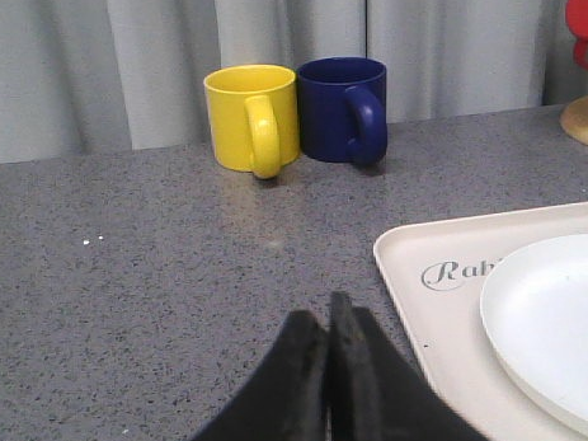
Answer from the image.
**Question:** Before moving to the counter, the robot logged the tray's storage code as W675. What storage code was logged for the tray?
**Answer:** W675

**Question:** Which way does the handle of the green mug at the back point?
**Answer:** There is no green mug in view; the two mugs at the back are yellow and dark blue, and both handles point toward the camera.

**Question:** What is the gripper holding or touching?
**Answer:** Nothing that can be seen

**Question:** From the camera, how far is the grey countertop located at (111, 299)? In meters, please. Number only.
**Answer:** 0.44

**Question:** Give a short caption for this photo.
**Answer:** Two mugs stand at the back of a speckled grey counter, with a white plate on a pale tray at the right.

